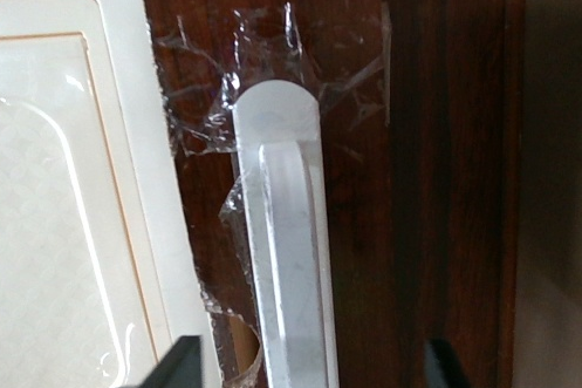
What lateral offset separates the white loop handle at (292, 294) from the gripper's fingertips? -> 4 millimeters left
Tell me the distance from the viewpoint to the white loop handle at (292, 294). -> About 148 millimeters
